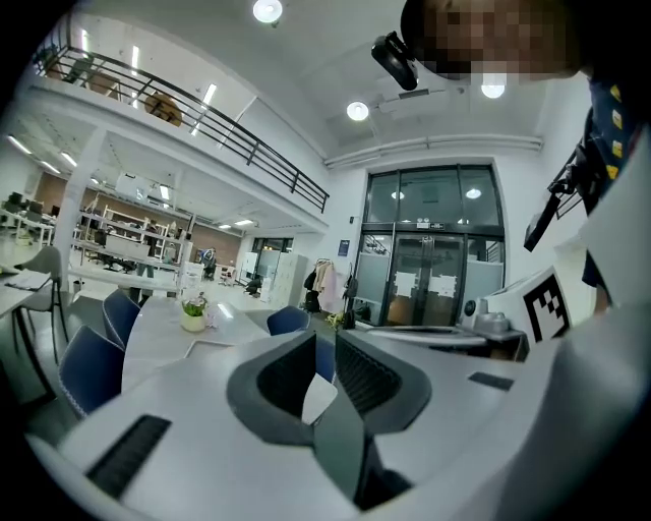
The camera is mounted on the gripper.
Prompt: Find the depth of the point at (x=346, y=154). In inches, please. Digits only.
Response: 164.8

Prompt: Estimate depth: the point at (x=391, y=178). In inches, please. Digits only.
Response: 160.1

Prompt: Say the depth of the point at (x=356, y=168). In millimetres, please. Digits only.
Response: 4455

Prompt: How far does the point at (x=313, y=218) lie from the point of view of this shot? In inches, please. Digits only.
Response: 164.6

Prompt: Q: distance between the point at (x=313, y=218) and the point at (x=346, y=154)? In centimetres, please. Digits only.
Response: 231.0

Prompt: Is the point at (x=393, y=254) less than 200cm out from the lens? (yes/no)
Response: no

